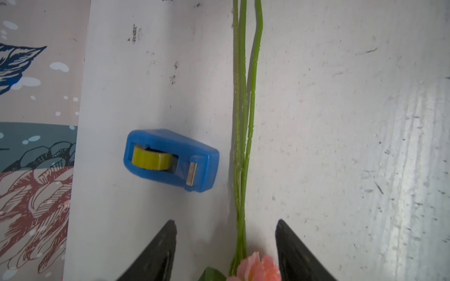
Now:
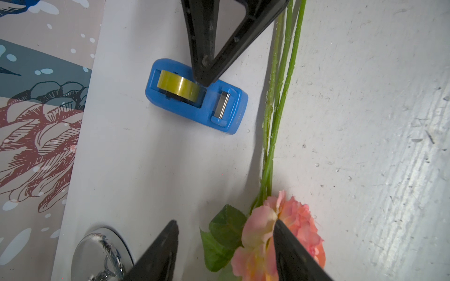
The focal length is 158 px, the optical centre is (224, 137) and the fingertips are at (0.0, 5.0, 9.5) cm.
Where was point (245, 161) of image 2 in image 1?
[224, 213]
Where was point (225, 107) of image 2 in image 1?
[195, 175]
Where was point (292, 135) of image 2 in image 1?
[262, 188]
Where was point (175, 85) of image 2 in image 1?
[147, 161]
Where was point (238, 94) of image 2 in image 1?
[207, 157]
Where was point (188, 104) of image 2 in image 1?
[163, 171]
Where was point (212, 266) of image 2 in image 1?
out of view
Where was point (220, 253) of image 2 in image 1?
out of view
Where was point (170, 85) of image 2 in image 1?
[143, 162]
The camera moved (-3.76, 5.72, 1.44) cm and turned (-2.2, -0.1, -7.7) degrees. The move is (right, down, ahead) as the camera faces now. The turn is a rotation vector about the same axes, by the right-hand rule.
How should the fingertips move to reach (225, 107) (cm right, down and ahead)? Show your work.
Match in image 1: (195, 175)
Lens distortion: small
Without the rotation = (195, 175) rotated by (2.2, 0.1, 7.7) degrees = (191, 164)
Shift in y = 164 - 107 = 57 px
Pixels from centre = 164 - 137 = 27 px
Depth = (focal length · move down - pixels from centre · move ahead) / shift = (158 · 5.72 - 27 · 1.44) / 57 = (903.76 - 38.88) / 57 = 864.88 / 57 = 15.2 cm
Right of the camera ≈ 0.1 cm
Down from the camera ≈ -2.7 cm
From the fingertips = (right, down, depth) - fingertips = (0.1, -2.7, 15.2) - (0.0, 5.0, 9.5) = (0.1, -7.7, 5.7) cm
Between the fingers? no
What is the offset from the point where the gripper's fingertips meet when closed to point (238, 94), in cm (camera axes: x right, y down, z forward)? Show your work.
Match in image 1: (207, 157)
Lens distortion: small
Without the rotation = (207, 157) rotated by (2.2, 0.1, 7.7) degrees = (205, 148)
Shift in y = 148 - 94 = 54 px
Pixels from centre = 148 - 137 = 11 px
Depth = (focal length · move down - pixels from centre · move ahead) / shift = (158 · 5.72 - 11 · 1.44) / 54 = (903.76 - 15.84) / 54 = 887.92 / 54 = 16.4 cm
Right of the camera ≈ 1.5 cm
Down from the camera ≈ -4.2 cm
From the fingertips = (right, down, depth) - fingertips = (1.5, -4.2, 16.4) - (0.0, 5.0, 9.5) = (1.5, -9.2, 6.9) cm
Between the fingers? no
